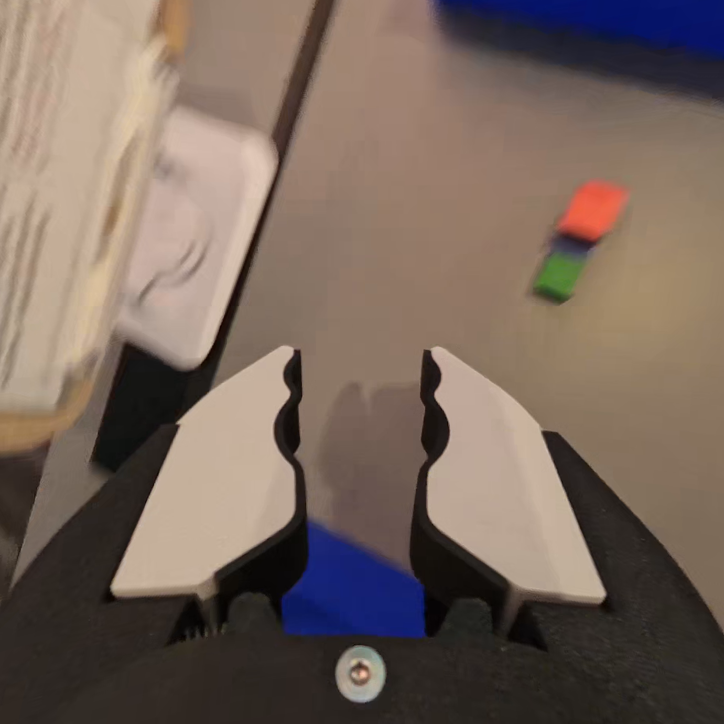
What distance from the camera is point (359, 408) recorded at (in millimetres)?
367

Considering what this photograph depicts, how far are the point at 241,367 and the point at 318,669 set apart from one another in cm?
37.6

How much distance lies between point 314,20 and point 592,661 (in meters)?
0.471

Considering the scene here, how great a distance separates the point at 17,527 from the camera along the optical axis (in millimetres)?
1614

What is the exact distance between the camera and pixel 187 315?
16.60 inches

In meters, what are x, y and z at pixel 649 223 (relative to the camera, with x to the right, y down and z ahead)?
(0.199, -0.096, 0.295)

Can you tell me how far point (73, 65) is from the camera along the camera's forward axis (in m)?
0.239

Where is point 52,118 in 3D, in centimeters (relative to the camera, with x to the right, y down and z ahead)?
(-17.1, -13.3, 23.9)

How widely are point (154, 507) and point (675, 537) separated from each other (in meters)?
0.349

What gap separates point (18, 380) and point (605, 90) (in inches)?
17.35

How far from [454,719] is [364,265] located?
0.342 metres

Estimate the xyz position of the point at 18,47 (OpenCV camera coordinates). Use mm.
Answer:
(-175, -159, 223)

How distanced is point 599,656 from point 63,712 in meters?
0.064

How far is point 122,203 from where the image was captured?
0.270 metres

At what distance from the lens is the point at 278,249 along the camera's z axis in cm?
39.1

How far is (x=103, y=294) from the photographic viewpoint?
270mm

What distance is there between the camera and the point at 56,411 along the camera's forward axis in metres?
0.291

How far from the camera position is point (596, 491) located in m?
0.078
